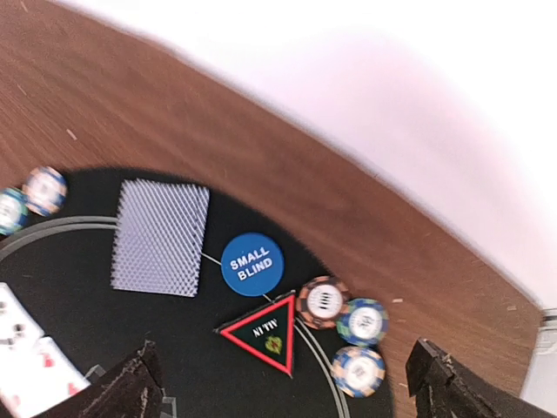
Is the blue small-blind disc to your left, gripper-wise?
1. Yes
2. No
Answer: 1. Yes
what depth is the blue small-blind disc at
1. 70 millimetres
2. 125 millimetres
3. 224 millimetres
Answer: 3. 224 millimetres
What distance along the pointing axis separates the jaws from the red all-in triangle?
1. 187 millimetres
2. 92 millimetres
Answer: 2. 92 millimetres
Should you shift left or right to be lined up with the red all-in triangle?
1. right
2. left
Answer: 2. left
